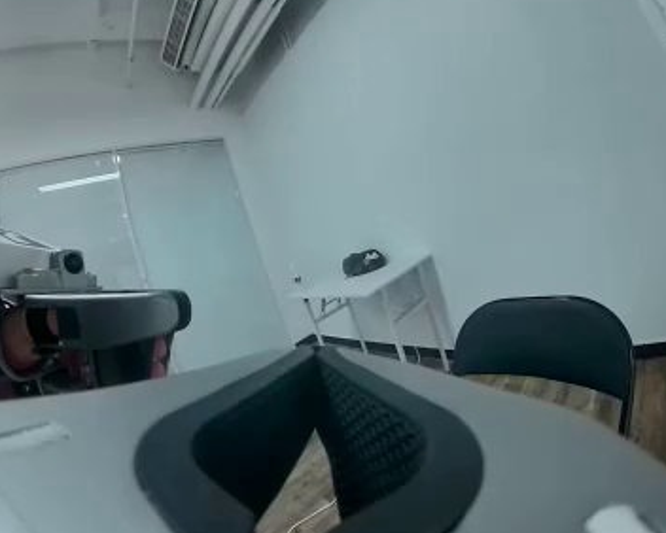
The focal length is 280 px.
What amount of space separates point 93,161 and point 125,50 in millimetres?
1337

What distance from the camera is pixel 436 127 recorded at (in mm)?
1462

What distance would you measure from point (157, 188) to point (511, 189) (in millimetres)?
2876

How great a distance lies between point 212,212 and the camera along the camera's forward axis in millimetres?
2752

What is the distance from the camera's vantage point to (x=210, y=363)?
265.2 cm

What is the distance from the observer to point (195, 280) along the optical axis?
262.1cm

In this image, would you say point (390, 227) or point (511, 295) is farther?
point (390, 227)

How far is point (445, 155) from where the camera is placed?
1.49 m

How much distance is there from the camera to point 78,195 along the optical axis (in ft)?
6.47

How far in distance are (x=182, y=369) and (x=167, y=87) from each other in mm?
2889

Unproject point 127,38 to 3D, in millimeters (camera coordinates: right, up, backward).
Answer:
(-2063, 2167, -1853)

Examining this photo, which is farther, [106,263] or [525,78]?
[106,263]

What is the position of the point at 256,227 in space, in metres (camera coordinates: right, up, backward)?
(-0.828, 0.404, -2.994)

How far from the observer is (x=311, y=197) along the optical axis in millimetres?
2481

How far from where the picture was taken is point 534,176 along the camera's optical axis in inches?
47.37

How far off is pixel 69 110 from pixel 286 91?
7.086 ft

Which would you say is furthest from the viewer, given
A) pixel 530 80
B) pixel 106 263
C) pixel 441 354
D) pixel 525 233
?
pixel 106 263

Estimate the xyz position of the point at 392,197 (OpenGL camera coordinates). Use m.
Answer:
(0.408, 0.459, -1.871)

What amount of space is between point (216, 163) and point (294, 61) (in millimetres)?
1377

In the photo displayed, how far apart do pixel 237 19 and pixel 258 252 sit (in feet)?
7.37

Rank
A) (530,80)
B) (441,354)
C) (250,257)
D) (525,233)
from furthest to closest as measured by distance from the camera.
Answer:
(250,257), (441,354), (525,233), (530,80)

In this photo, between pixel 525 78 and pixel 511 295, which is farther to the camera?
pixel 511 295

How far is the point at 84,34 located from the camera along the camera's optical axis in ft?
5.06
